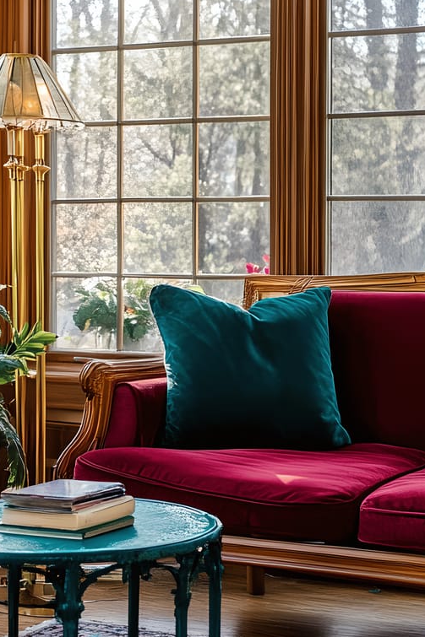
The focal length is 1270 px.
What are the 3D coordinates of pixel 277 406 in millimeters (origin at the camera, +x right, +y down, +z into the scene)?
(186, 251, 3659)

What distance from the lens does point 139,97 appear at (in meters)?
4.75

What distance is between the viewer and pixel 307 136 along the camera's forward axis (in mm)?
4408

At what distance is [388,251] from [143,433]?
3.98 feet

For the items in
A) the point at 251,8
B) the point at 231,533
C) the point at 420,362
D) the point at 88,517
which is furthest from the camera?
the point at 251,8

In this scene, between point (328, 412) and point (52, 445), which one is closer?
point (328, 412)

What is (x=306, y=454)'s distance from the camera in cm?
357

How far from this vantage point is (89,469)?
3458mm

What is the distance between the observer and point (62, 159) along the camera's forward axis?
494 cm

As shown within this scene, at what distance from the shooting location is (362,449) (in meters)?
3.69

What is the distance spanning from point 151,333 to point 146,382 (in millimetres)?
1046

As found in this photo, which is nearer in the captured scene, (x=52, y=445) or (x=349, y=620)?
(x=349, y=620)

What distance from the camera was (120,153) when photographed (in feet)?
15.7

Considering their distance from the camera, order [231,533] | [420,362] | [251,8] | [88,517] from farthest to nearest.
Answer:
[251,8], [420,362], [231,533], [88,517]

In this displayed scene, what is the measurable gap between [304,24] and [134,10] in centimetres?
72

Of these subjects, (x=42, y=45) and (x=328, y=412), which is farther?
(x=42, y=45)

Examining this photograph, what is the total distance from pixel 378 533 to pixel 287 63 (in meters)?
1.95

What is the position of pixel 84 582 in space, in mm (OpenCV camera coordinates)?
(-246, 509, 2464)

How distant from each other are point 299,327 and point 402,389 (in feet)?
1.20

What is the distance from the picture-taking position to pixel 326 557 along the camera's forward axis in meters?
3.10

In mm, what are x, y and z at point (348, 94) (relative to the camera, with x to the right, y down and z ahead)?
(475, -784, 4413)

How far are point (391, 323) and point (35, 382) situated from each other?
1492mm

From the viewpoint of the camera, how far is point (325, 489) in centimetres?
312
